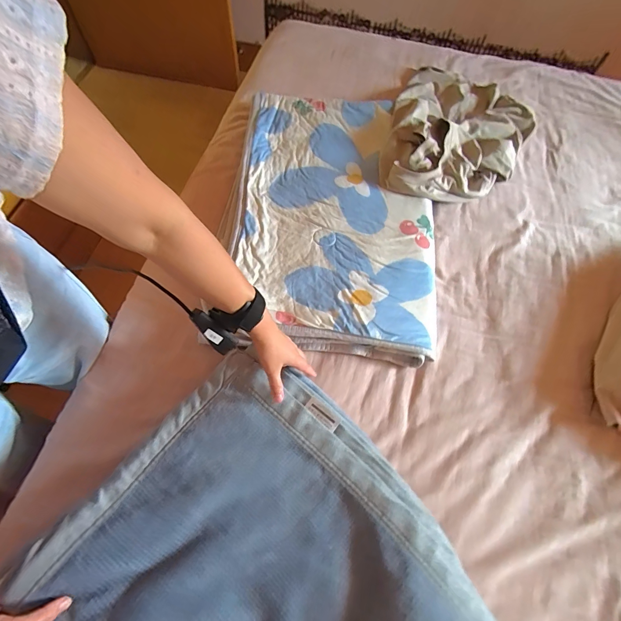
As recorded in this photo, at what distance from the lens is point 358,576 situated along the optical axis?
458 mm

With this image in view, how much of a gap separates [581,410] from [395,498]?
40.8 centimetres

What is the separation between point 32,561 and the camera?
0.42m

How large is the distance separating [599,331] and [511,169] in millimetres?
421

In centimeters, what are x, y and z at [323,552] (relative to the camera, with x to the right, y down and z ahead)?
(1.8, 33.0, 47.1)

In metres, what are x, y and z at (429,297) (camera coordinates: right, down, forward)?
(0.232, -0.025, 0.676)

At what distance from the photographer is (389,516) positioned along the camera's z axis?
48.3 cm

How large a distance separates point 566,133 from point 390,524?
110.8cm

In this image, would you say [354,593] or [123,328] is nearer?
[354,593]

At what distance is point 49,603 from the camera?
40.9cm

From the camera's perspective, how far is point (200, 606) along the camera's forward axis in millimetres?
430

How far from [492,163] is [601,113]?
49.6cm

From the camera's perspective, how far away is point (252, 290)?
1.517ft

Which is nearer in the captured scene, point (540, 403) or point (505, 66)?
point (540, 403)

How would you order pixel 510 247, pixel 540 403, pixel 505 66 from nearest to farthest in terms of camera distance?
pixel 540 403
pixel 510 247
pixel 505 66

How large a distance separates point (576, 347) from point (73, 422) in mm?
946

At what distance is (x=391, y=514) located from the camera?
1.588 ft

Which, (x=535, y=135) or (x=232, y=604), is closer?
(x=232, y=604)

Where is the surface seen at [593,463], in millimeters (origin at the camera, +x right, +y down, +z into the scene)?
(486, 263, 596)

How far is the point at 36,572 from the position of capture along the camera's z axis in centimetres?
42.2

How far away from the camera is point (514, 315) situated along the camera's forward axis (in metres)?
0.72

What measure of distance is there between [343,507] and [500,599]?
274 millimetres

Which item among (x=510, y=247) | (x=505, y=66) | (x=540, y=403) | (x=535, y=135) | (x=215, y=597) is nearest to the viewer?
(x=215, y=597)
